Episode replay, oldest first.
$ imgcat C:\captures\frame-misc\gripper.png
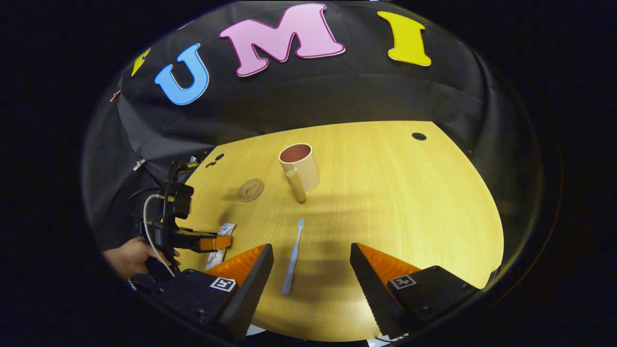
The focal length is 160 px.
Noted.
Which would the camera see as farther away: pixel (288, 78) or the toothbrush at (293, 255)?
As for pixel (288, 78) and the toothbrush at (293, 255), the farther away is pixel (288, 78).
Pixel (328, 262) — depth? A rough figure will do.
The depth of pixel (328, 262) is 9 inches.
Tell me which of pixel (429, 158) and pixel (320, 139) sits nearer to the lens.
Of the two, pixel (429, 158) and pixel (320, 139), the one nearest the camera is pixel (429, 158).
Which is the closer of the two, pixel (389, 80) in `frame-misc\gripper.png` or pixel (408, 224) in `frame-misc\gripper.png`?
Pixel (389, 80) in `frame-misc\gripper.png` and pixel (408, 224) in `frame-misc\gripper.png` differ in depth, and the closer of them is pixel (408, 224) in `frame-misc\gripper.png`.
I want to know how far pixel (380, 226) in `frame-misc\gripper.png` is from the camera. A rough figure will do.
In camera coordinates, pixel (380, 226) in `frame-misc\gripper.png` has a depth of 10 inches.
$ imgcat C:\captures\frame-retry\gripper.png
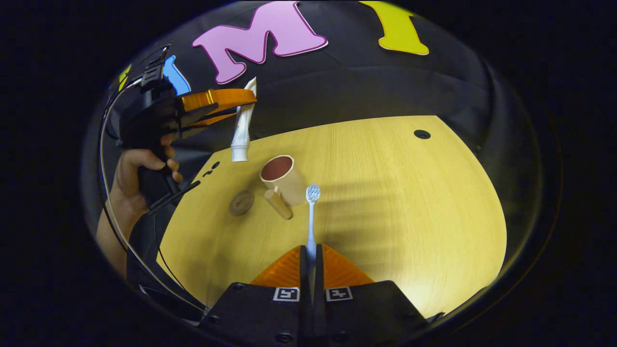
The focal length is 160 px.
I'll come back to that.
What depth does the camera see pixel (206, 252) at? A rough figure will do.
The estimated depth of pixel (206, 252) from the camera is 13 inches.
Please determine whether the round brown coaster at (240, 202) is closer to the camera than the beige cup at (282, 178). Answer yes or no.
no
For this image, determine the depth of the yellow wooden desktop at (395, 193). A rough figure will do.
The camera is separated from the yellow wooden desktop at (395, 193) by 11 inches.
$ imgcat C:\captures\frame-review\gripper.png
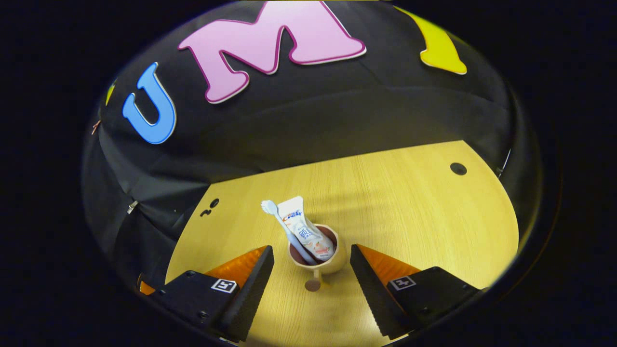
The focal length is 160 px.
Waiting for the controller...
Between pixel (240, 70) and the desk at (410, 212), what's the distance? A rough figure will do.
The distance separating pixel (240, 70) and the desk at (410, 212) is roughly 19 inches.
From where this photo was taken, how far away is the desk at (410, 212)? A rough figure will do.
The camera sees the desk at (410, 212) at a depth of 10 inches.
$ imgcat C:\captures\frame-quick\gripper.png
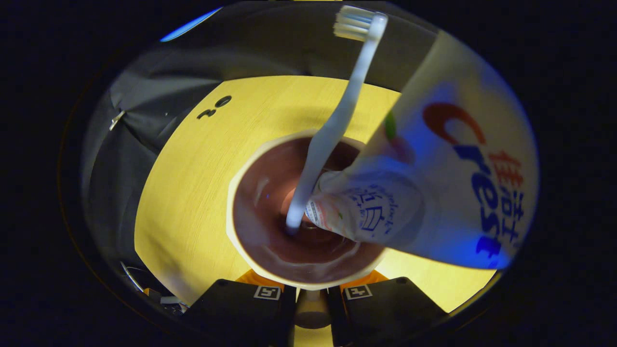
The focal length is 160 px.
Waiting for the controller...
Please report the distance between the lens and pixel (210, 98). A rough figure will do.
From the viewpoint of this photo, pixel (210, 98) is 14 inches away.
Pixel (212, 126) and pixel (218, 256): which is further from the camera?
For pixel (212, 126) versus pixel (218, 256), the deeper object is pixel (212, 126).
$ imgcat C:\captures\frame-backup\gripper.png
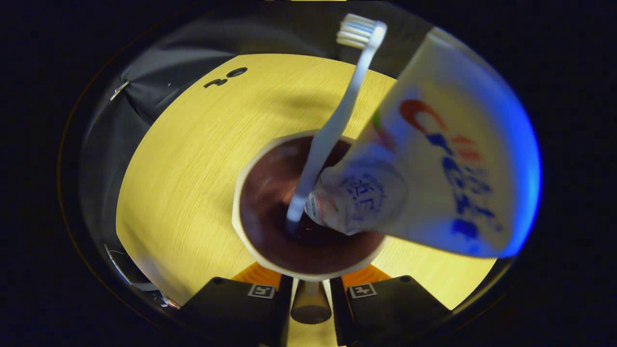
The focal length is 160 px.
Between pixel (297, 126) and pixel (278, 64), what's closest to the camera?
Of pixel (297, 126) and pixel (278, 64), nearest the camera position is pixel (297, 126).
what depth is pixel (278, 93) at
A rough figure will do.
In this image, the depth of pixel (278, 93) is roughly 9 inches.
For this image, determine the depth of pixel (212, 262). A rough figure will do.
The distance between the camera and pixel (212, 262) comes out to 6 inches.
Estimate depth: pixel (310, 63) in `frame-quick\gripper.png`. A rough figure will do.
The scene depth at pixel (310, 63) in `frame-quick\gripper.png` is 10 inches.
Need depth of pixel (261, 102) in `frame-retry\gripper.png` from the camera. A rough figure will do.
The distance between the camera and pixel (261, 102) in `frame-retry\gripper.png` comes out to 18 inches.
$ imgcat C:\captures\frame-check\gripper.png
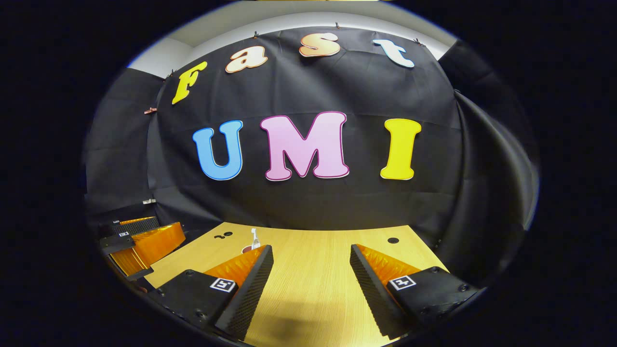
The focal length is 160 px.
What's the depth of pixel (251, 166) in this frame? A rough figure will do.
From the viewpoint of this photo, pixel (251, 166) is 27 inches away.
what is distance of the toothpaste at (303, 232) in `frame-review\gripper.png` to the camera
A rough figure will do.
Relative to the camera, the toothpaste at (303, 232) in `frame-review\gripper.png` sits at a depth of 7 inches.
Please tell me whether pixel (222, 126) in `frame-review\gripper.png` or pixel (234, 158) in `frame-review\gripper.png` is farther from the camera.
Of the two, pixel (222, 126) in `frame-review\gripper.png` and pixel (234, 158) in `frame-review\gripper.png`, the farther is pixel (234, 158) in `frame-review\gripper.png`.
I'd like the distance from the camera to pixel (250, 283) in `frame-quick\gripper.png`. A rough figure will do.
The camera sees pixel (250, 283) in `frame-quick\gripper.png` at a depth of 3 inches.
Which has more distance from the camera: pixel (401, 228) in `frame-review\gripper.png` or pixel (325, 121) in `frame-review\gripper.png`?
Measured from the camera, the farther of pixel (325, 121) in `frame-review\gripper.png` and pixel (401, 228) in `frame-review\gripper.png` is pixel (325, 121) in `frame-review\gripper.png`.
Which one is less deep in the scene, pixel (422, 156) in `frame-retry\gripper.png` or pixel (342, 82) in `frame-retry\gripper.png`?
Between pixel (342, 82) in `frame-retry\gripper.png` and pixel (422, 156) in `frame-retry\gripper.png`, the nearer to the camera turns out to be pixel (422, 156) in `frame-retry\gripper.png`.
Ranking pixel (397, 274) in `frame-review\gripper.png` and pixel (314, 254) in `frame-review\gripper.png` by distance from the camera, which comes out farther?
Given pixel (397, 274) in `frame-review\gripper.png` and pixel (314, 254) in `frame-review\gripper.png`, the farther one from the lens is pixel (314, 254) in `frame-review\gripper.png`.
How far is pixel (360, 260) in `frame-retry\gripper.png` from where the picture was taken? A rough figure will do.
The picture puts pixel (360, 260) in `frame-retry\gripper.png` at a depth of 8 inches.
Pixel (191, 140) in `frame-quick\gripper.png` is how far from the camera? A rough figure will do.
The picture puts pixel (191, 140) in `frame-quick\gripper.png` at a depth of 12 inches.
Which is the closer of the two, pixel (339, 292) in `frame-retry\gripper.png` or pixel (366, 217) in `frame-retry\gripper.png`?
Out of pixel (339, 292) in `frame-retry\gripper.png` and pixel (366, 217) in `frame-retry\gripper.png`, closest to the camera is pixel (339, 292) in `frame-retry\gripper.png`.
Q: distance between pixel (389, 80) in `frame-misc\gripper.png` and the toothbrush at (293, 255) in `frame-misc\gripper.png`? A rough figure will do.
Pixel (389, 80) in `frame-misc\gripper.png` and the toothbrush at (293, 255) in `frame-misc\gripper.png` sit about 25 inches from each other.
